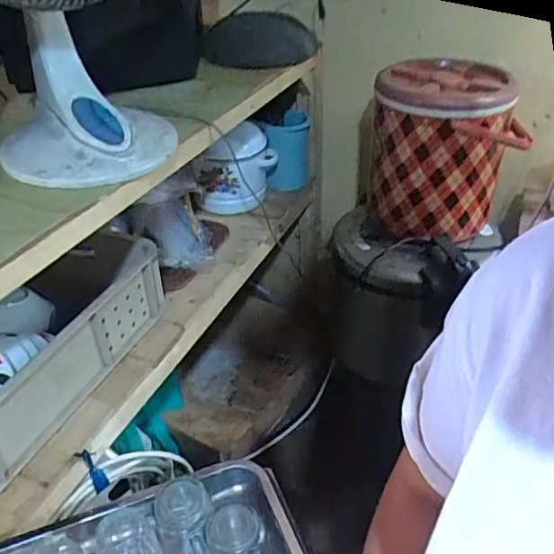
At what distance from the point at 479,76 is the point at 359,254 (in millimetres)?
433

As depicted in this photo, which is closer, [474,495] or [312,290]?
[474,495]

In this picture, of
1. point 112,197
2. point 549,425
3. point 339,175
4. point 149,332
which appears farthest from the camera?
point 339,175

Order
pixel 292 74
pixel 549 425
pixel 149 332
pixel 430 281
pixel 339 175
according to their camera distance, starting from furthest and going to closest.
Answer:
pixel 339 175 → pixel 292 74 → pixel 430 281 → pixel 149 332 → pixel 549 425

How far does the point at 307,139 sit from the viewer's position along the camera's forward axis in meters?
1.453

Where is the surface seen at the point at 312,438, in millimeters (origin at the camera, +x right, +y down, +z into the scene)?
(91, 415, 1433)

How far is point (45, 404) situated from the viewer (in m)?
0.802

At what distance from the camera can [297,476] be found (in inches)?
54.97

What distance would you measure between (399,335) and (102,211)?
26.34 inches

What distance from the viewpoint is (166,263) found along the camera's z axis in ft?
3.623

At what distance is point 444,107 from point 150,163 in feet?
1.918

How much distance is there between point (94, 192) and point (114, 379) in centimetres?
32.1

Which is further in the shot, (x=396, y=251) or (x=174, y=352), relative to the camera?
(x=396, y=251)

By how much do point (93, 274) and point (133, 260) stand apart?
146mm

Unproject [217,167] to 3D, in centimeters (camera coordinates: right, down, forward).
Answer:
(-13.2, -24.1, 123.0)

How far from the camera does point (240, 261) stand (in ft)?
3.894

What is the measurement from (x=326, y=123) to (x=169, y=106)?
2.109 ft

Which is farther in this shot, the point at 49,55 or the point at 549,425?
the point at 49,55

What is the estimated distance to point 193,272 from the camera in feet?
3.623

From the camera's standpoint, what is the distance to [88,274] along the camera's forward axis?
1.012m

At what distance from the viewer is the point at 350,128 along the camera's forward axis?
163.3 cm

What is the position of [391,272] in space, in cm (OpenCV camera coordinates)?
(23.8, -1.0, 115.5)

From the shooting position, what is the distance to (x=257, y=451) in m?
1.408
